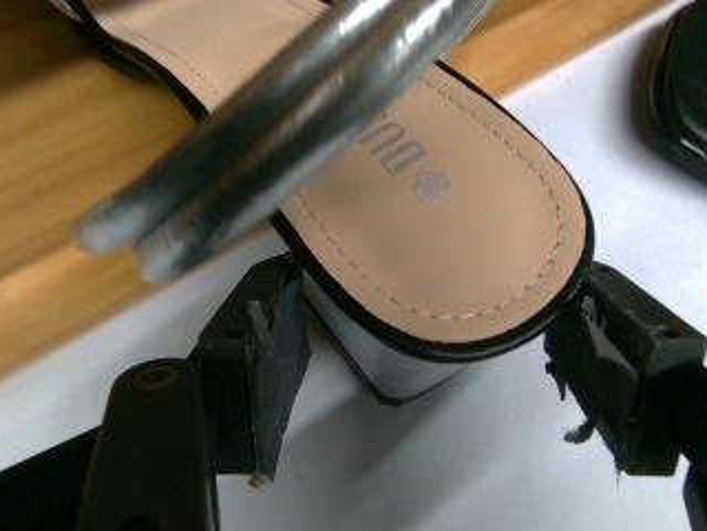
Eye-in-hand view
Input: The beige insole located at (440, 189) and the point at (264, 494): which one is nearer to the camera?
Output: beige insole located at (440, 189)
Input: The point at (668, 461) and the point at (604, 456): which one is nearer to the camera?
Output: point at (668, 461)
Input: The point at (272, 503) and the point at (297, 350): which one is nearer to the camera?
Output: point at (297, 350)
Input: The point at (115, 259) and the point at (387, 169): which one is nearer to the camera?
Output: point at (387, 169)
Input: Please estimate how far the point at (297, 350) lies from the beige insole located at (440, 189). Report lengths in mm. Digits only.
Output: 41
